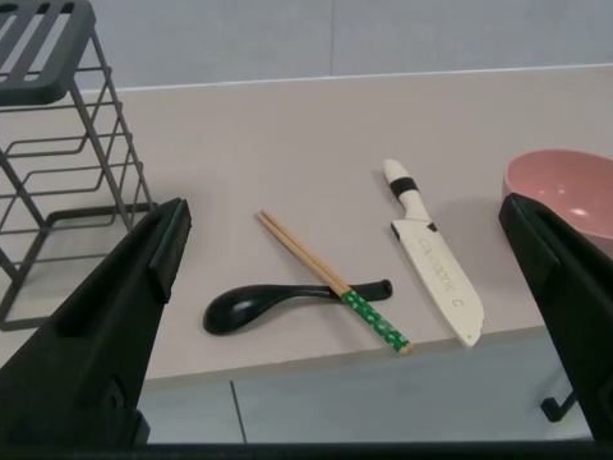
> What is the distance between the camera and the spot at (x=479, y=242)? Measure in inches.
17.0 inches.
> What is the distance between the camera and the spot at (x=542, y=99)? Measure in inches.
28.9 inches.
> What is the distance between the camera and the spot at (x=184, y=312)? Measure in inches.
14.6 inches.
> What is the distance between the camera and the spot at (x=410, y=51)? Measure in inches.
31.9 inches.
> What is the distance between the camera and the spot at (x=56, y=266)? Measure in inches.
16.6 inches.
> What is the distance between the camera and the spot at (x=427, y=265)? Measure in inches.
15.6 inches.
